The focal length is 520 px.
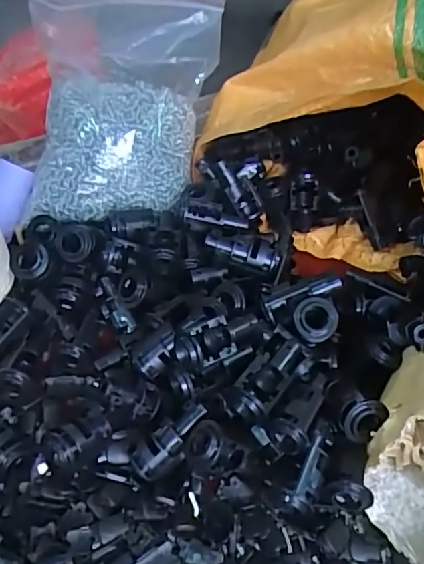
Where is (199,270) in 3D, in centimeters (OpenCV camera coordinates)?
(-0.9, -0.8, 36.5)

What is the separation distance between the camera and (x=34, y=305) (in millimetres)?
370

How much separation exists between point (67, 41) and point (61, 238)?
0.519ft

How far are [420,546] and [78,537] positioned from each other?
0.184 metres

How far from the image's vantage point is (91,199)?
393mm

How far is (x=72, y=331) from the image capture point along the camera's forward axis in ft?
1.166

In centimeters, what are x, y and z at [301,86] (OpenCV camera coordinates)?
(7.3, -15.9, 41.3)

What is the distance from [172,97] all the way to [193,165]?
55mm

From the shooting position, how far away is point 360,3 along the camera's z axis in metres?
0.383

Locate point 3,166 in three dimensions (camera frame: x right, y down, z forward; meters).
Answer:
(-0.163, -0.090, 0.406)

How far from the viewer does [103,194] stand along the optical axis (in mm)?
392

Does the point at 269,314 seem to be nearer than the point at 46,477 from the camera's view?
No

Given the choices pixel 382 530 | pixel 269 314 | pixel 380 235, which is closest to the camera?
pixel 382 530

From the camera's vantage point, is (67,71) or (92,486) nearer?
(92,486)

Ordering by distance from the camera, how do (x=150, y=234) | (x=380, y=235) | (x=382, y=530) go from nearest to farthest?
(x=382, y=530)
(x=150, y=234)
(x=380, y=235)

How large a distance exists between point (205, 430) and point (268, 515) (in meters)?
0.063

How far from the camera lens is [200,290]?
35.6 centimetres

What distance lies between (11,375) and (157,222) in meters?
0.149

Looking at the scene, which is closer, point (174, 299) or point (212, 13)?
point (174, 299)

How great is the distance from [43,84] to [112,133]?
413 mm

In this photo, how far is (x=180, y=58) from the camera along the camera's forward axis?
43.1 cm

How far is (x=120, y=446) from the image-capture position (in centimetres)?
32.1

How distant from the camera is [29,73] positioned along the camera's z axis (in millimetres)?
725
